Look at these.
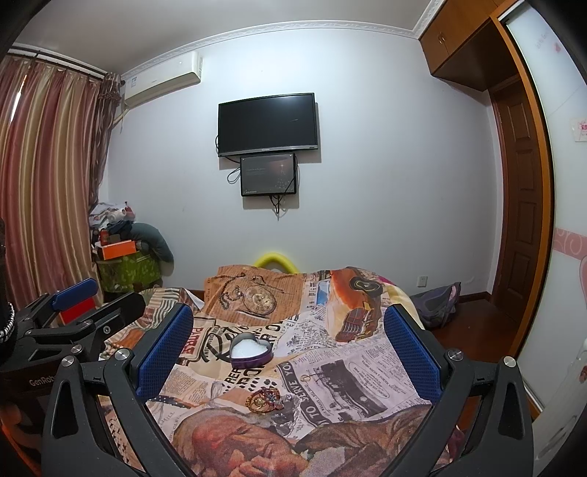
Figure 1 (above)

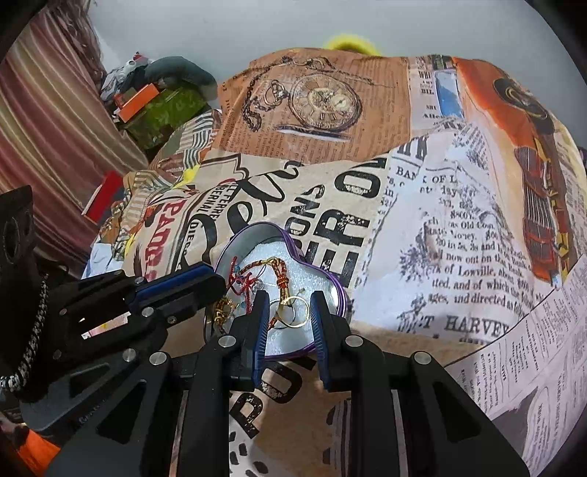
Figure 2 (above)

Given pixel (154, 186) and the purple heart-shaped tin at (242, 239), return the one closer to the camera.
The closer one is the purple heart-shaped tin at (242, 239).
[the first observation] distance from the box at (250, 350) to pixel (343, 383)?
About 226 mm, straight-line.
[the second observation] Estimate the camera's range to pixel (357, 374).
It's about 64 mm away.
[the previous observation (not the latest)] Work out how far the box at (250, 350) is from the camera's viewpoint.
I'd say 480 mm.
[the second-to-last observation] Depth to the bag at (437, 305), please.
The bag at (437, 305) sits about 1320 mm away.
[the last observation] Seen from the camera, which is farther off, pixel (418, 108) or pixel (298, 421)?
Pixel (418, 108) is more distant.
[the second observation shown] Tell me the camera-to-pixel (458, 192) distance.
151 mm from the camera.
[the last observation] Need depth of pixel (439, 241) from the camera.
Close to 140 mm.
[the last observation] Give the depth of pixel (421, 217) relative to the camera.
Somewhere near 158 mm.
